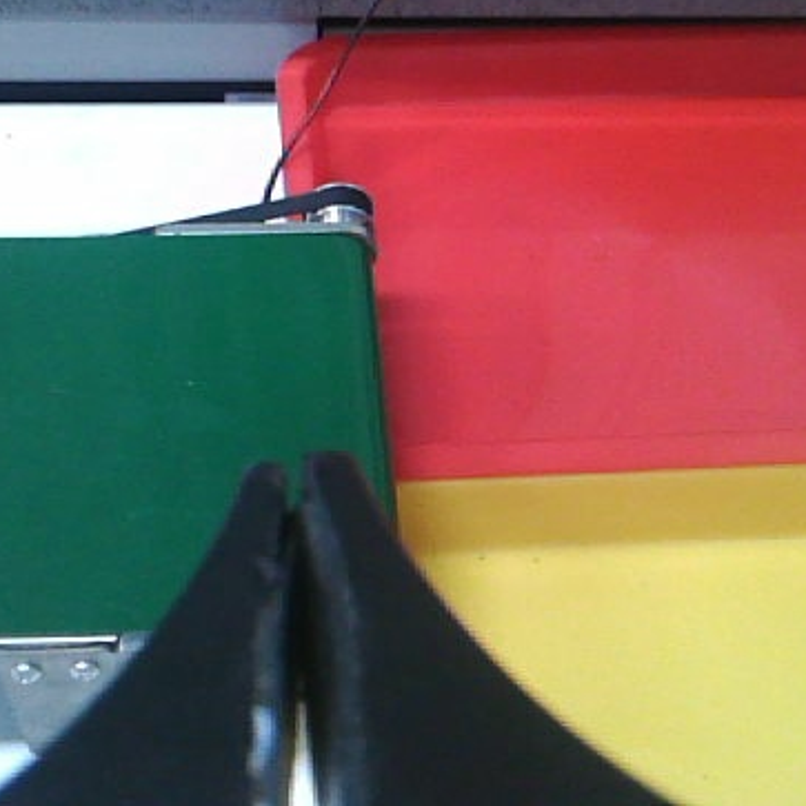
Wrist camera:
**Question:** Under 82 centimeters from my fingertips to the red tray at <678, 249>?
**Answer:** yes

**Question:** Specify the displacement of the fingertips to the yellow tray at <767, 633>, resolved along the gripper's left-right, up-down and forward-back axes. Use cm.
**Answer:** right 15.1, down 17.3 and forward 19.5

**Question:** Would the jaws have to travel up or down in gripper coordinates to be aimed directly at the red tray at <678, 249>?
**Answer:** down

